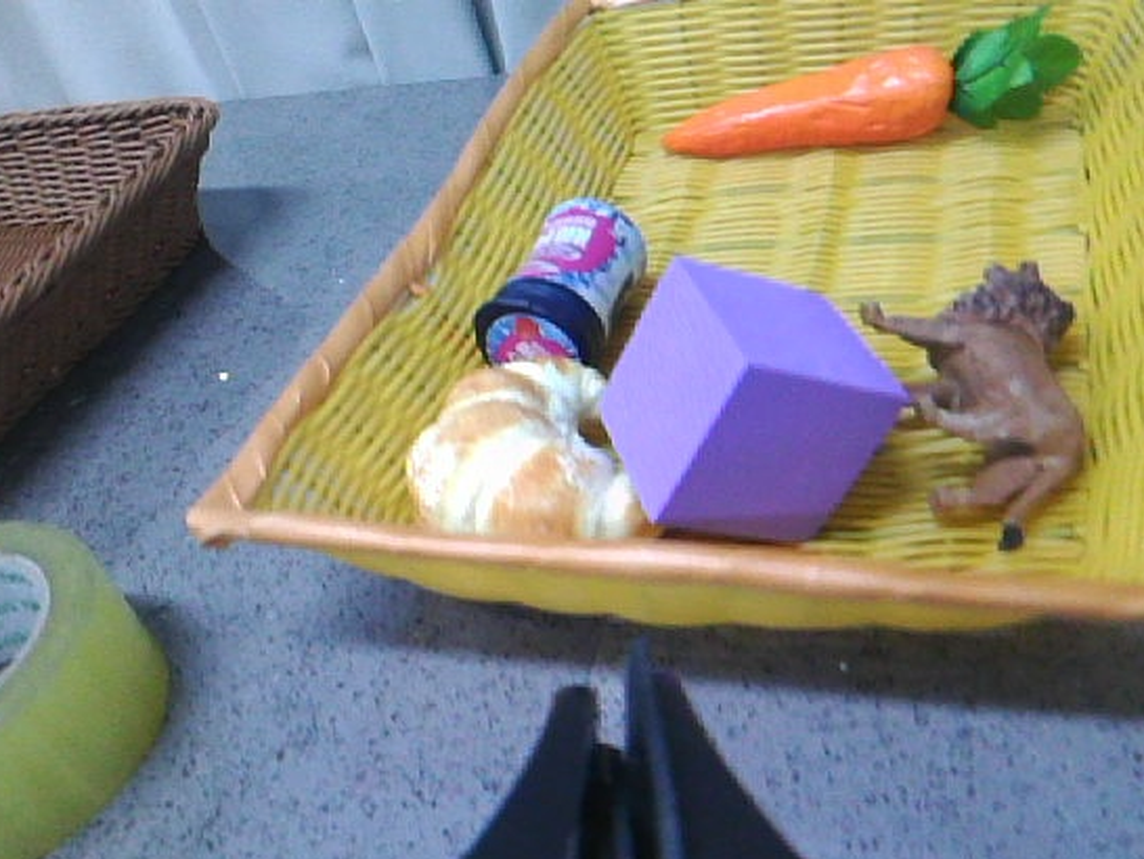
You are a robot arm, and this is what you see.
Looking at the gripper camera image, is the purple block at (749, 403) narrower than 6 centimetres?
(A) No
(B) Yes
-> A
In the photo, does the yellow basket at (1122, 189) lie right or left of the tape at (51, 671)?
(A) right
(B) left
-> A
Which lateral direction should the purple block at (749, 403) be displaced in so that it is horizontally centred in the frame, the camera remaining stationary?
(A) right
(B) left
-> B
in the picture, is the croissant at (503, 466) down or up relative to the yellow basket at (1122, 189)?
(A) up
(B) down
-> B
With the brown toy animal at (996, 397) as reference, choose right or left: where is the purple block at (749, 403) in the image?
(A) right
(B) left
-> B
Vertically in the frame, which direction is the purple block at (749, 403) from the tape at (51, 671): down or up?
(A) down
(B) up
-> B
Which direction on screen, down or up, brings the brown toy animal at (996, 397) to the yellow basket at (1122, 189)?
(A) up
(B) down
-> A
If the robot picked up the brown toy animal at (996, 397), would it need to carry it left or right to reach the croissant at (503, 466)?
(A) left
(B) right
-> A
